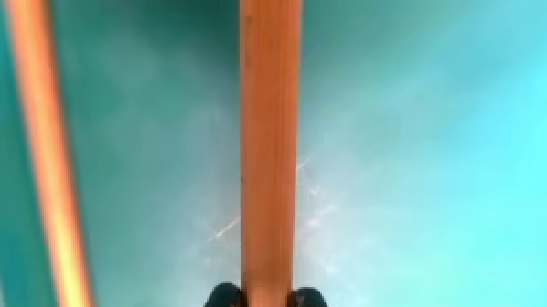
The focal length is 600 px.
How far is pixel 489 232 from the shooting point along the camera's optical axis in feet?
0.516

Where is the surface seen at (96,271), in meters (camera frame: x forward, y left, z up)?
(0.164, 0.048, -0.032)

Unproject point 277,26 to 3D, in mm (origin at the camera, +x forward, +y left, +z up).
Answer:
(85, -1, 18)

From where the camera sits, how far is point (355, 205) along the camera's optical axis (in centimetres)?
15.3

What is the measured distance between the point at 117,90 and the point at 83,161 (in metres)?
0.022

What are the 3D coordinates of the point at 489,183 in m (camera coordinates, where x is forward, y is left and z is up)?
(0.151, -0.054, -0.007)

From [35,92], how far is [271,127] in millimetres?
75

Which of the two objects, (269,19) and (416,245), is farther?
(416,245)

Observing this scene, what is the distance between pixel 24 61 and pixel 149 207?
0.156 feet

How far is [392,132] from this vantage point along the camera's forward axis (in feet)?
0.472

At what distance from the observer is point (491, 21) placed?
0.132 m

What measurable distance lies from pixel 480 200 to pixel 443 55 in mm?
41

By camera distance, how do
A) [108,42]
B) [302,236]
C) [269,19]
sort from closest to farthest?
[269,19], [108,42], [302,236]

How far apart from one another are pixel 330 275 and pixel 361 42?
6.5 cm

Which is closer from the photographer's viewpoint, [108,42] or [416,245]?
[108,42]

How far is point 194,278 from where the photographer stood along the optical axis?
165 mm

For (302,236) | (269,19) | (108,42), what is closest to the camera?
(269,19)

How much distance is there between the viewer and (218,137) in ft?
0.476

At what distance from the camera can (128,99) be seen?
14.1 centimetres

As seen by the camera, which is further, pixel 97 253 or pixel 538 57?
pixel 97 253

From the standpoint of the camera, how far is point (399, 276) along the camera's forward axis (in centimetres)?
16.3

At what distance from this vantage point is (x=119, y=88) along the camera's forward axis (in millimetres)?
140
